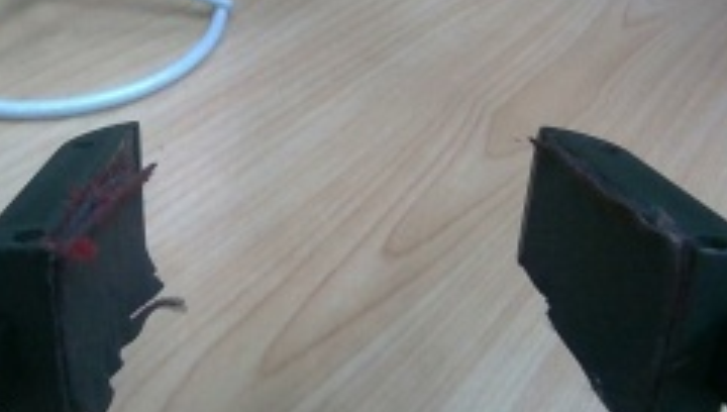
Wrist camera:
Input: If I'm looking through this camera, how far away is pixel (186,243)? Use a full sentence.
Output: The photo places pixel (186,243) at a depth of 17.2 cm.
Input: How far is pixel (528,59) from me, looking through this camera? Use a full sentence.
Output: Pixel (528,59) has a depth from the camera of 26.8 cm.
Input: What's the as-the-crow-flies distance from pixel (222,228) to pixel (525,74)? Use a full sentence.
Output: The real-world distance between pixel (222,228) and pixel (525,74) is approximately 14.2 cm.
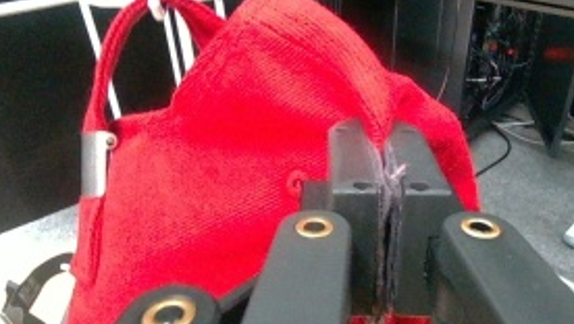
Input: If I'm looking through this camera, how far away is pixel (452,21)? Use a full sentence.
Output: The photo places pixel (452,21) at a depth of 148.4 cm.
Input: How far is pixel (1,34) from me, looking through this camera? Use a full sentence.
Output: Pixel (1,34) has a depth from the camera of 108.6 cm.
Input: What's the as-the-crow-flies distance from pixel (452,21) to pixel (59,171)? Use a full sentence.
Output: The real-world distance between pixel (452,21) and pixel (59,171) is approximately 131.0 cm.
